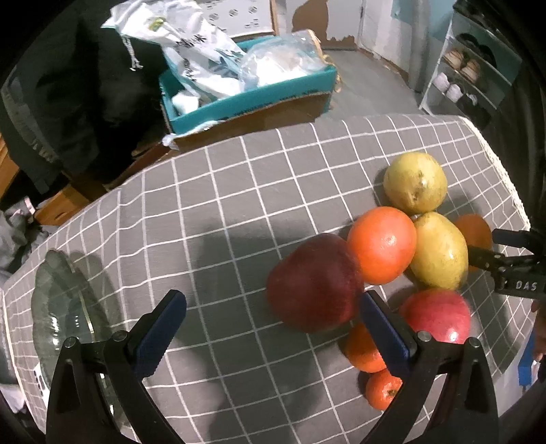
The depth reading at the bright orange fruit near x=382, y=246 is 13.9 cm.
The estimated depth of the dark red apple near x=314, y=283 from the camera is 11.2 cm.
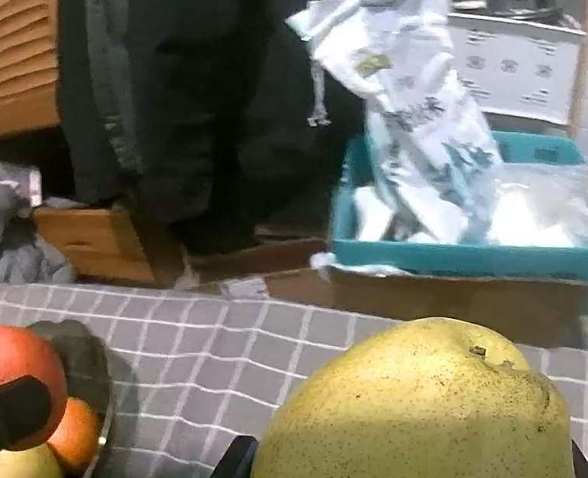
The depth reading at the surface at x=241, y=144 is 73.7 cm.
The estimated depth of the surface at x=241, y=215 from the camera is 98.4 cm.
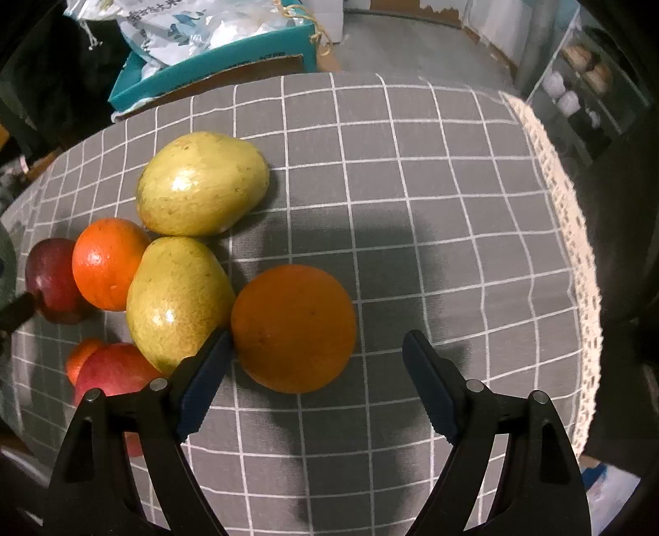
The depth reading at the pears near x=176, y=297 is 10.2 cm.
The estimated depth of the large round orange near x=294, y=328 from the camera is 9.7 cm.
